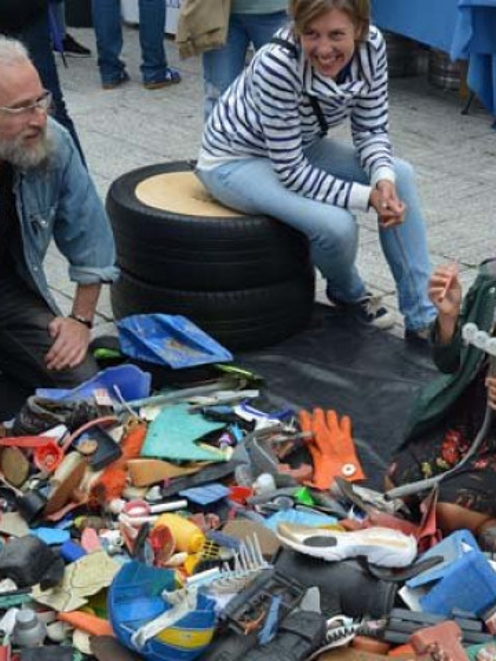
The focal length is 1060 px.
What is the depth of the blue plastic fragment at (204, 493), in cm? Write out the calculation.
Edge pixels: (182, 497), (229, 487)
Real size: about 12.8 cm
Size in pixels = sqrt((229 - 182)^2 + (497 - 487)^2) = 48 px
Depth = focal length * real size / size in pixels = 1060 * 12.8 / 48 = 282.7 cm
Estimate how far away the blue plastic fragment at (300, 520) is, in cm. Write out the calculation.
Edge pixels: (263, 521), (337, 520)
Real size: about 18.8 cm
Size in pixels = sqrt((337 - 263)^2 + (521 - 520)^2) = 74 px
Depth = focal length * real size / size in pixels = 1060 * 18.8 / 74 = 269.3 cm
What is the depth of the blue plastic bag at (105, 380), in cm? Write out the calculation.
Edge pixels: (37, 390), (151, 390)
Real size: about 34.8 cm
Size in pixels = 151 - 37 = 114 px
Depth = focal length * real size / size in pixels = 1060 * 34.8 / 114 = 323.6 cm
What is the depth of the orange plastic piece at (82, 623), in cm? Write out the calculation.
Edge pixels: (58, 613), (112, 635)
Real size: about 12.8 cm
Size in pixels = sqrt((112 - 58)^2 + (635 - 613)^2) = 58 px
Depth = focal length * real size / size in pixels = 1060 * 12.8 / 58 = 233.9 cm
